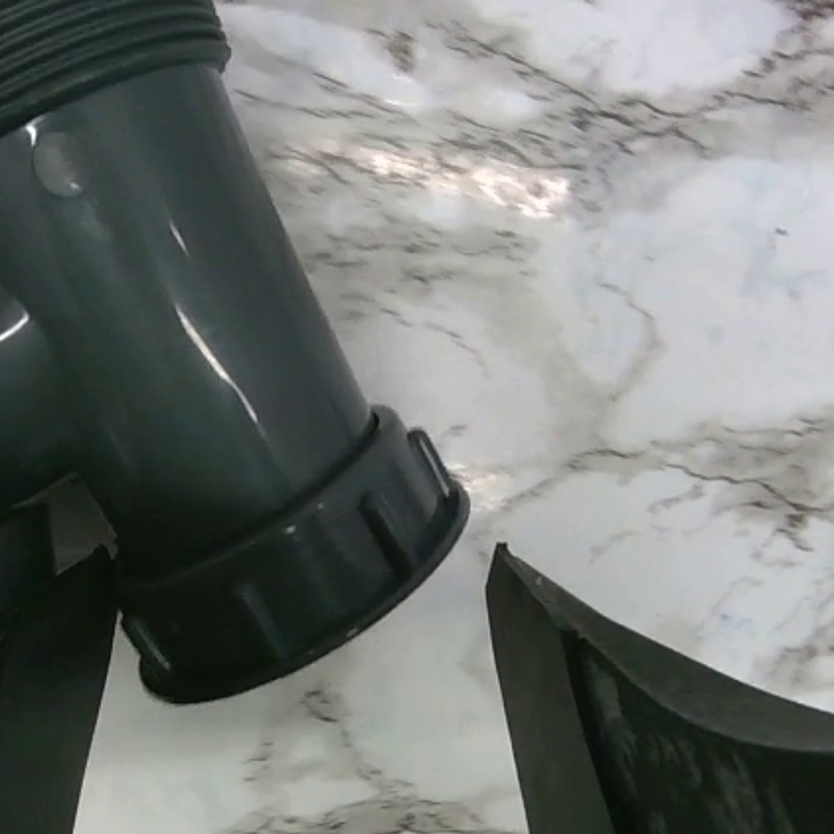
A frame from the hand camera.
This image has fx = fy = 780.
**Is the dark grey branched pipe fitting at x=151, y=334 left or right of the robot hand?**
left

